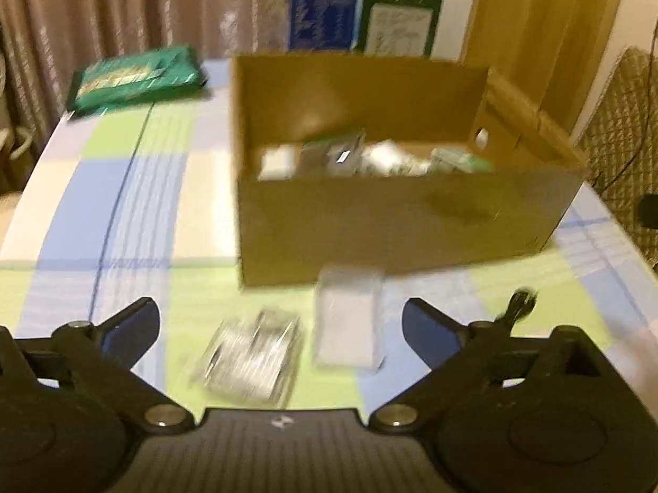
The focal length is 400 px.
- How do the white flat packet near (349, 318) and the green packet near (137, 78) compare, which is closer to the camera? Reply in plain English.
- It looks like the white flat packet is nearer.
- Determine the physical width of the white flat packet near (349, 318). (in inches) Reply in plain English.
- 2.4 inches
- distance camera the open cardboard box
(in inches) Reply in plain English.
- It's roughly 11.8 inches from the lens.
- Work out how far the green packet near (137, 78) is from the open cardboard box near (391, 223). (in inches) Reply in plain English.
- 16.7 inches or so.
